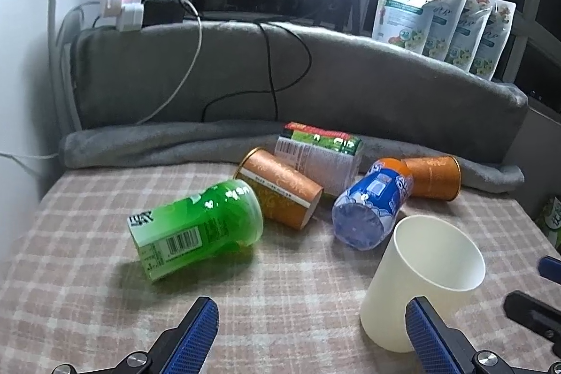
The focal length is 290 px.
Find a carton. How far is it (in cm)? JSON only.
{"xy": [318, 156], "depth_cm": 32.8}
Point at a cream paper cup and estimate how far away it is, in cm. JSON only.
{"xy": [417, 282], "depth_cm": 16.8}
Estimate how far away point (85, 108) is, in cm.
32.9
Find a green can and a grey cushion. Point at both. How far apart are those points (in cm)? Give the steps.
Green can: at (196, 235), depth ≈ 22.6 cm
Grey cushion: at (357, 87), depth ≈ 39.9 cm
Difference in the image plane ≈ 27.0 cm
Depth difference = 39.9 - 22.6 = 17.3 cm
Distance = √(difference in the image plane² + depth difference²) = √(27.0² + 17.3²) = 32.1 cm
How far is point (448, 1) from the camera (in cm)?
40.4
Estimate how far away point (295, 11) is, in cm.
92.5
